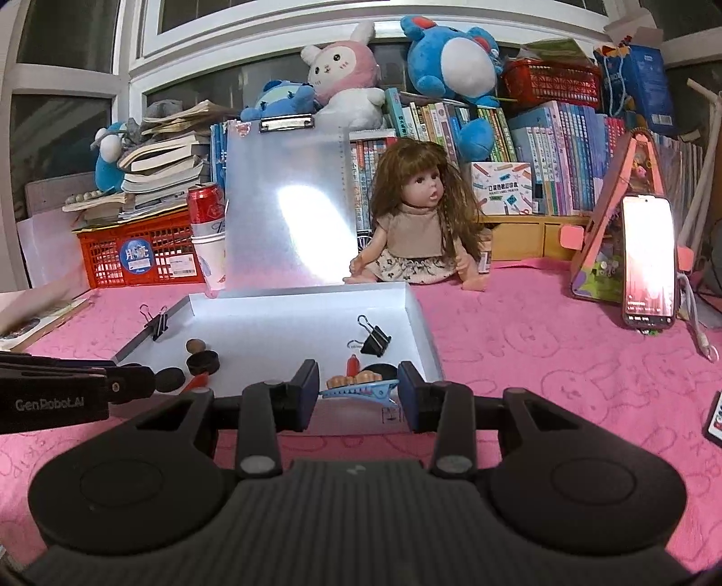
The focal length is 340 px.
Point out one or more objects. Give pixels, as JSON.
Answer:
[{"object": "blue hair clip", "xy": [361, 390]}]

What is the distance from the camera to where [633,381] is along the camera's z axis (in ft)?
0.734

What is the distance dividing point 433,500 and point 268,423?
4.2 cm

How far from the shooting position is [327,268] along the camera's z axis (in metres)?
0.540

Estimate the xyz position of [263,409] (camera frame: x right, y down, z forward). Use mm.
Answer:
(-23, 30, 78)

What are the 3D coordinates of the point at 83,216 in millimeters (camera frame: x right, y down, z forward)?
(-656, -170, 594)

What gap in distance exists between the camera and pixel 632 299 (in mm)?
304

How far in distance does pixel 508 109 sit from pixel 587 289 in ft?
1.437

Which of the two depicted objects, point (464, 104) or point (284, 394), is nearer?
point (284, 394)

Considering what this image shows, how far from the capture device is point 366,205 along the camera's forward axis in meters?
0.563

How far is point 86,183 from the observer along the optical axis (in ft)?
2.025

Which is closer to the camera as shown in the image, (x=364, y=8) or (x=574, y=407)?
(x=574, y=407)

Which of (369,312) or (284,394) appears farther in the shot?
(369,312)

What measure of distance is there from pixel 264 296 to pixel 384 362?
7.79 inches

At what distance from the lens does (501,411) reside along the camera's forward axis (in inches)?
3.25

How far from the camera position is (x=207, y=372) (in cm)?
29.4

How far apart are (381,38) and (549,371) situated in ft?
2.489

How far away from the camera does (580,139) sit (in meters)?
0.519
